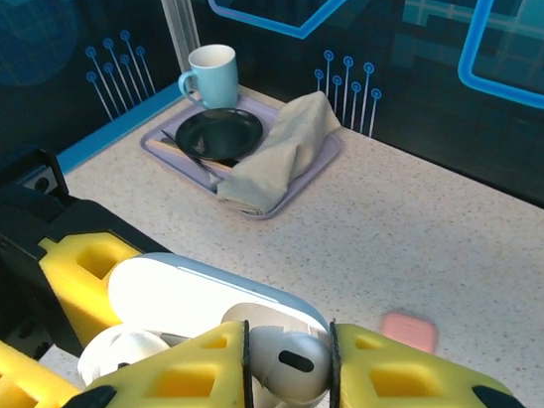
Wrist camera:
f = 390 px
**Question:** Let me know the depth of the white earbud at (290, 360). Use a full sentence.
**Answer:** In this image, the depth of the white earbud at (290, 360) is roughly 84 mm.

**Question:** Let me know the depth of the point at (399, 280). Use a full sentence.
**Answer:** In this image, the depth of the point at (399, 280) is roughly 484 mm.

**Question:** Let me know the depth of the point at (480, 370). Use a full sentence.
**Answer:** In this image, the depth of the point at (480, 370) is roughly 405 mm.

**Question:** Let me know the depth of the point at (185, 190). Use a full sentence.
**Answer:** In this image, the depth of the point at (185, 190) is roughly 623 mm.

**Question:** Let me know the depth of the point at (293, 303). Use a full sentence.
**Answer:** In this image, the depth of the point at (293, 303) is roughly 95 mm.

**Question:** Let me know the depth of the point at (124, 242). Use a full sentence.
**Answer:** In this image, the depth of the point at (124, 242) is roughly 120 mm.

